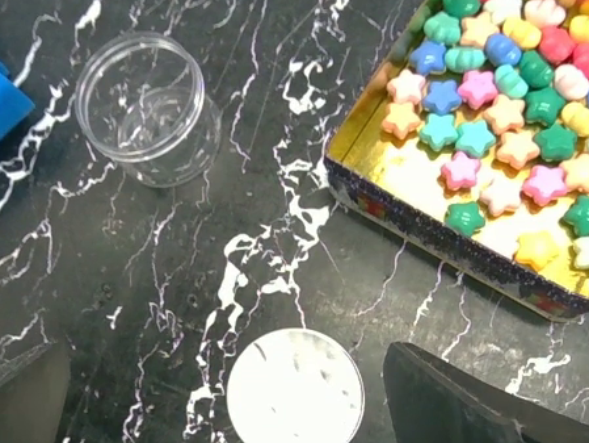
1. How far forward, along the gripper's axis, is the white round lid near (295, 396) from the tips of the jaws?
about 8.8 cm
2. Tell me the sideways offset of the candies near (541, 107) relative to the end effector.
19.0 cm right
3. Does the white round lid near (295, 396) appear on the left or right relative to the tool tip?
right
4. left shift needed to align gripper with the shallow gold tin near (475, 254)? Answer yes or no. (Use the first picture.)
no
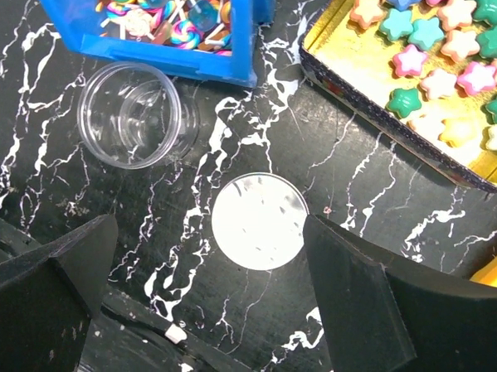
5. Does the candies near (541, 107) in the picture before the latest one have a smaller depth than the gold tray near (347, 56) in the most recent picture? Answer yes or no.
no
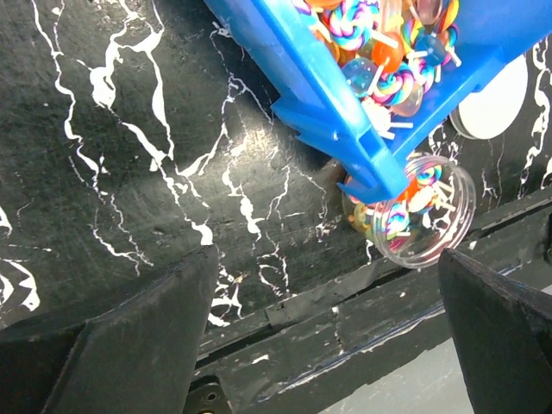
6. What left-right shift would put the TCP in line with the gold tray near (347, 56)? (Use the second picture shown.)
11.1 cm right
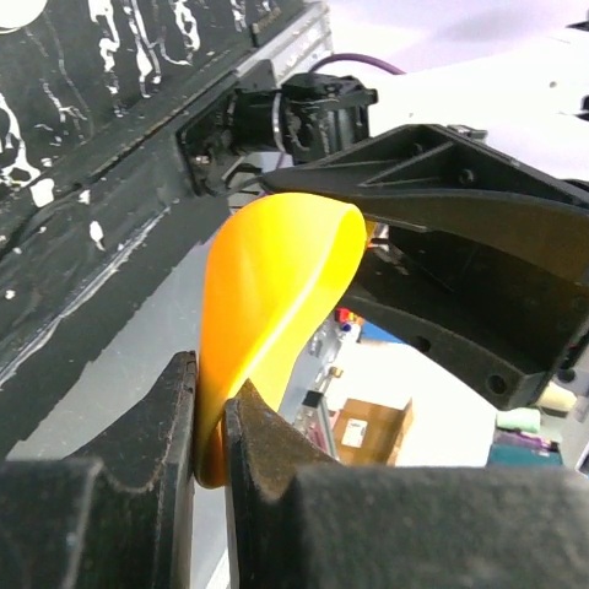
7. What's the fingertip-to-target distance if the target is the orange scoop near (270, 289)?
about 3.0 cm
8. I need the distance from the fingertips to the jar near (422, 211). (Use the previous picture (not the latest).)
about 17.8 cm
